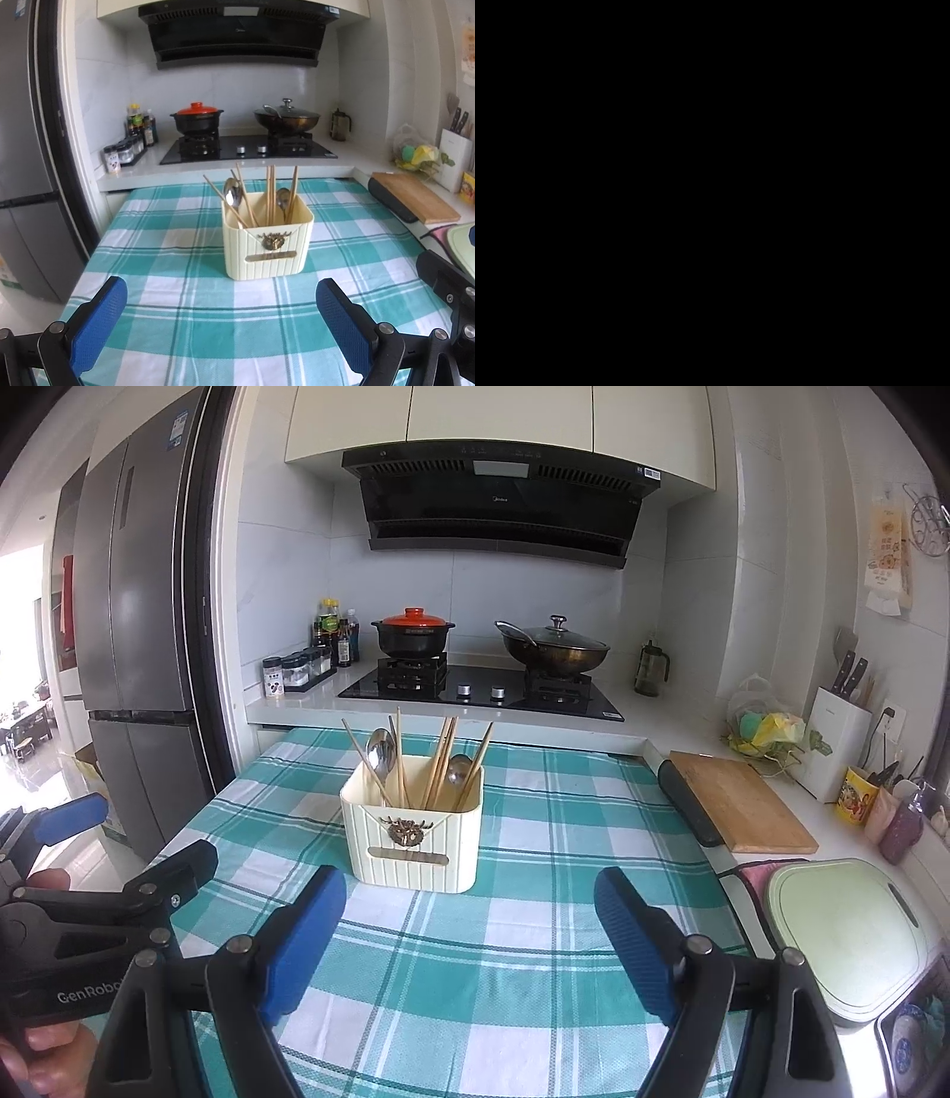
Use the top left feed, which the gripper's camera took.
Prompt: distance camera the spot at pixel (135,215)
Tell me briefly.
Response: 64.1cm or so.

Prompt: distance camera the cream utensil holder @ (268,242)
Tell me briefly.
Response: 37.6cm or so.

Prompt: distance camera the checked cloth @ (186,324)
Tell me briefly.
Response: 32.5cm or so.

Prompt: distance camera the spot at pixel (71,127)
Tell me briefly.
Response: 60.2cm or so.

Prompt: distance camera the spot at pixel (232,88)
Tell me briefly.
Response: 121.5cm or so.

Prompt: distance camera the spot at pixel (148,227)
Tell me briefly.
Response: 58.4cm or so.

